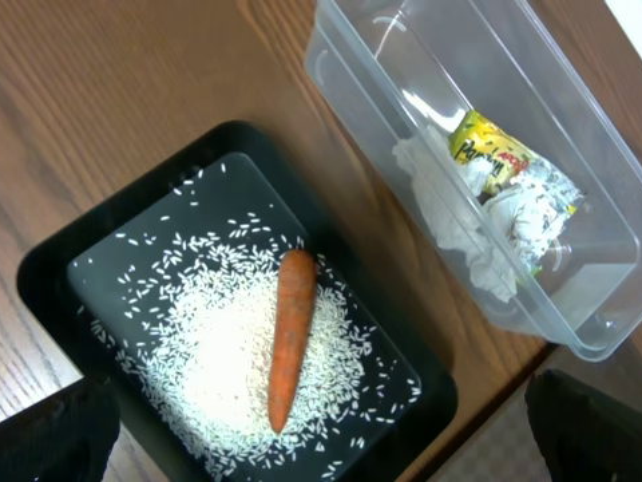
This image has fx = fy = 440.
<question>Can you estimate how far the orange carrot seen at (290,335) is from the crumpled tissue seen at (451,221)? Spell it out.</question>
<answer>fourteen centimetres</answer>
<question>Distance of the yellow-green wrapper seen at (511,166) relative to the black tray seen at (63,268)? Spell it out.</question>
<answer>thirty-five centimetres</answer>
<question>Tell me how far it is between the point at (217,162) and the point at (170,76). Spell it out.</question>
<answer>eight centimetres</answer>
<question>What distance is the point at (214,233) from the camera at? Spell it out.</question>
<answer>thirty-three centimetres</answer>
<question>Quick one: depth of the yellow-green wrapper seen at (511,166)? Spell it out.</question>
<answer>thirty-five centimetres</answer>
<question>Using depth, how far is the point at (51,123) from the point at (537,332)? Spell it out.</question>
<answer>thirty-eight centimetres</answer>
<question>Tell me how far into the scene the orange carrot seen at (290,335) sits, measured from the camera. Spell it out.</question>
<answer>thirty-one centimetres</answer>
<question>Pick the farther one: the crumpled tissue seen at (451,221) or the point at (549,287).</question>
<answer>the point at (549,287)</answer>
